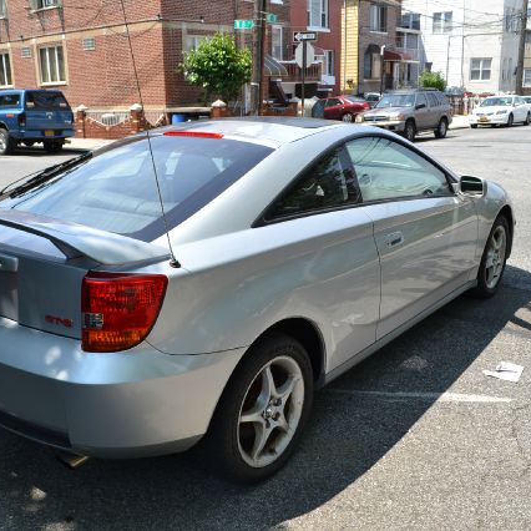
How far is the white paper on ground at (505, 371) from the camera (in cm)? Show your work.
Edges: (483, 370), (519, 379)
Physical span: about 23.7 cm
Span in the image = sqrt((519 - 483)^2 + (379 - 370)^2) = 37 px
Focal length: about 670 px
Depth = focal length * physical span / span in the image = 670 * 23.7 / 37 = 429.2 cm
